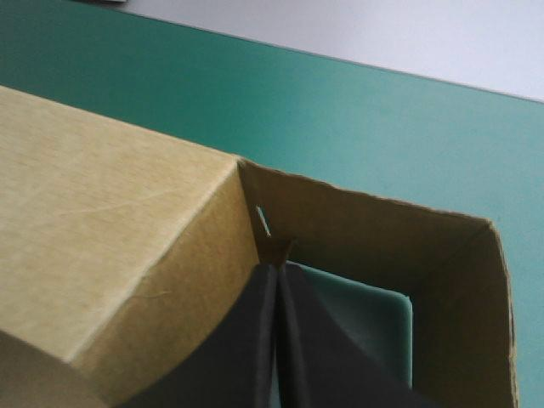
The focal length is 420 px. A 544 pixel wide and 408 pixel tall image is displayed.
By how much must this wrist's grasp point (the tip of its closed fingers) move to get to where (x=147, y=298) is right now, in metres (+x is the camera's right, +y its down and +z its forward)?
(-0.043, 0.006, 0.020)

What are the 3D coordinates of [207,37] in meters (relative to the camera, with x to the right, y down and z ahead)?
(-0.072, -0.167, 0.481)

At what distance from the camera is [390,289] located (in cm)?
31.6

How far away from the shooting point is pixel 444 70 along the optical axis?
0.436 m

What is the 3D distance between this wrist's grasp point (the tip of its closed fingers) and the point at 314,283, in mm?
230

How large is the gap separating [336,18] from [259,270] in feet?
1.429

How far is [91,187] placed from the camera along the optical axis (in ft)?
0.550

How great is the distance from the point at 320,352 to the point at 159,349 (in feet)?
0.320

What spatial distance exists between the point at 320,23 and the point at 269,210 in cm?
31.6

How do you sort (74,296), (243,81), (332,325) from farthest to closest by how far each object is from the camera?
1. (243,81)
2. (74,296)
3. (332,325)

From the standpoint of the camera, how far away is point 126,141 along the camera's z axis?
0.191 meters

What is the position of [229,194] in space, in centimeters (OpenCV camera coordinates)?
(-1.8, 0.4, 18.7)

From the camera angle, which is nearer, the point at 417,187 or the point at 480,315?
the point at 480,315

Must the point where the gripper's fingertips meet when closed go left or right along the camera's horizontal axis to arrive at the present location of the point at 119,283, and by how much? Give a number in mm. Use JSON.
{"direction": "left", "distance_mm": 50}

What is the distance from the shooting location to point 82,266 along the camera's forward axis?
14.0 cm

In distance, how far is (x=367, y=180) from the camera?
15.07 inches

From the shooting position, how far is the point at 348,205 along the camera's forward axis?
21.0cm

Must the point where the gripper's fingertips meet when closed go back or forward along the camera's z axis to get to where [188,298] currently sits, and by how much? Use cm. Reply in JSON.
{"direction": "forward", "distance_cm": 4.6}

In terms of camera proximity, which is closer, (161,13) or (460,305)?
(460,305)

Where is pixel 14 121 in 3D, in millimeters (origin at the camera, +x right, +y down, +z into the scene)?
(-119, -29, 197)

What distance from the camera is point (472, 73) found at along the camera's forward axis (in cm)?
43.3

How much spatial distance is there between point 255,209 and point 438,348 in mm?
139

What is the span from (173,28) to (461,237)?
0.406 metres

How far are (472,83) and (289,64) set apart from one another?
187mm

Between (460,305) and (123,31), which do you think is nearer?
(460,305)

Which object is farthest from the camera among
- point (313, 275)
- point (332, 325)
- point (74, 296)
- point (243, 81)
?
point (243, 81)

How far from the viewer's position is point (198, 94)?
444mm
